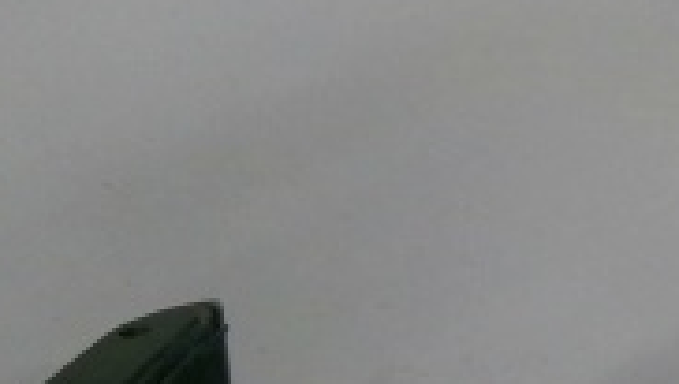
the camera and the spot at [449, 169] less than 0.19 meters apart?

Yes

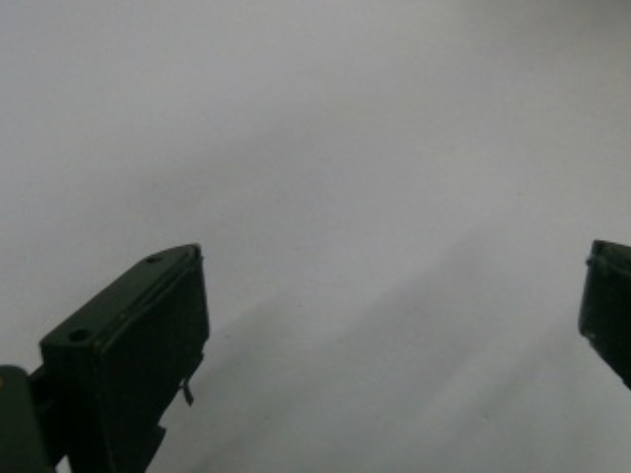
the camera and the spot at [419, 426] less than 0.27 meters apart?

Yes

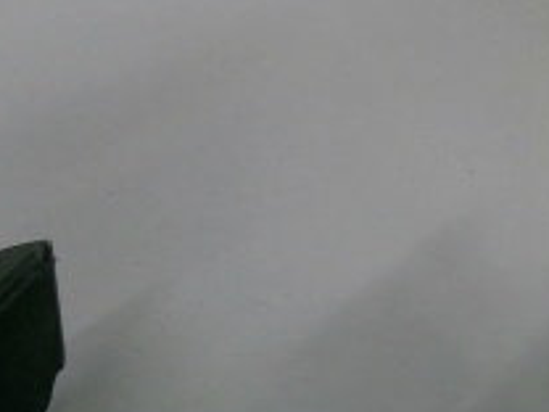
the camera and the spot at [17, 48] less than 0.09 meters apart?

No

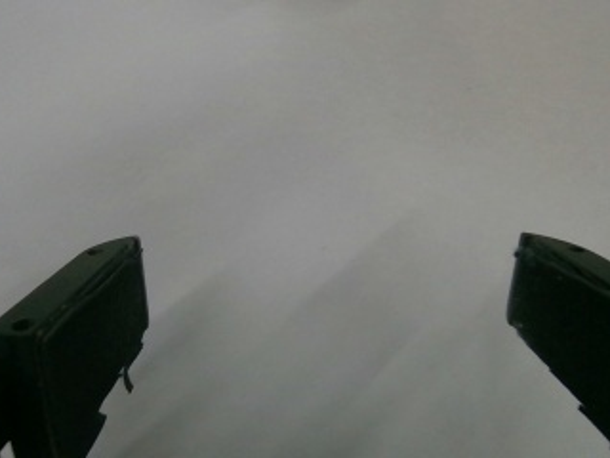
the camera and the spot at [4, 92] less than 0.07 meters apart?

No

